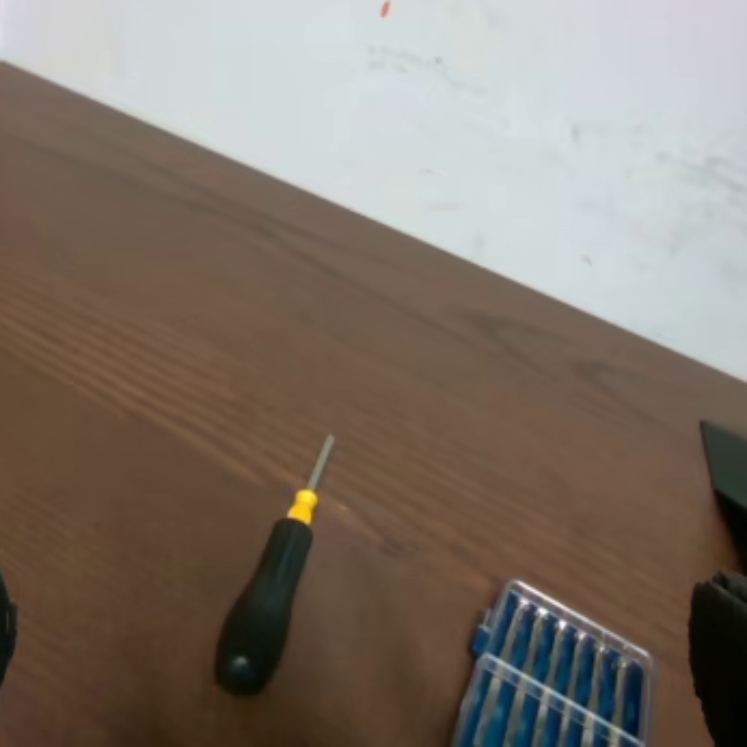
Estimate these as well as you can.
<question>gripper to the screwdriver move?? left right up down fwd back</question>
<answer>For the jaws to reach the screwdriver, they need to travel 3.5 centimeters left, 12.6 centimeters down and 12.0 centimeters forward.</answer>
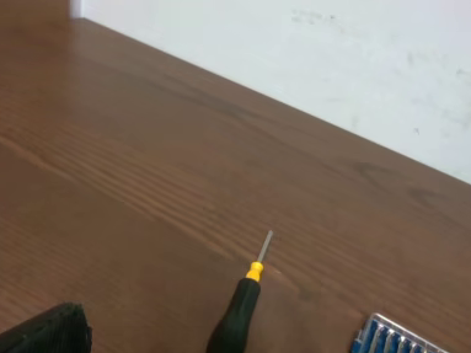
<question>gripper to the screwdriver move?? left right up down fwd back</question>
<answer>For the jaws to reach the screwdriver, they need to travel 3.4 centimeters left, 12.6 centimeters down and 11.9 centimeters forward.</answer>
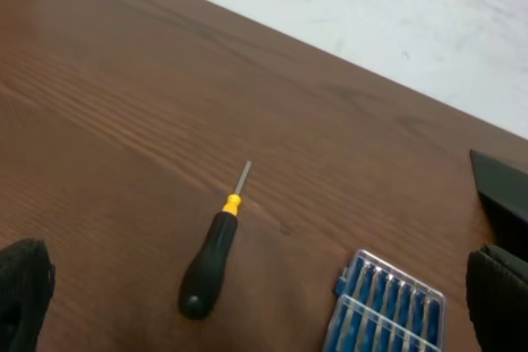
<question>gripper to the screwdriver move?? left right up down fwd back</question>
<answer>For the jaws to reach the screwdriver, they need to travel 3.5 centimeters left, 12.8 centimeters down and 11.1 centimeters forward.</answer>
